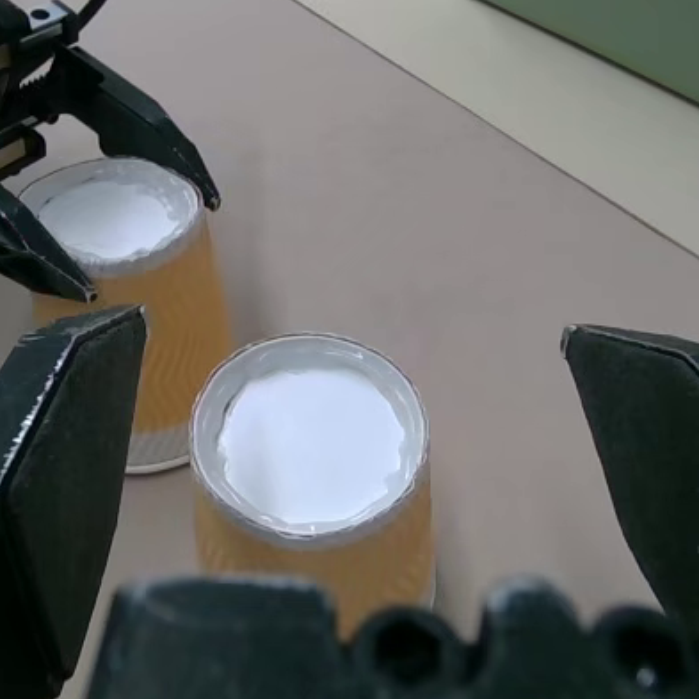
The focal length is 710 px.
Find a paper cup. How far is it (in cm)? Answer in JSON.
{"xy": [125, 217], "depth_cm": 20.2}
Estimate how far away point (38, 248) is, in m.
0.177
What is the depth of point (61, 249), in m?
0.182
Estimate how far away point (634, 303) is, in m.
0.280
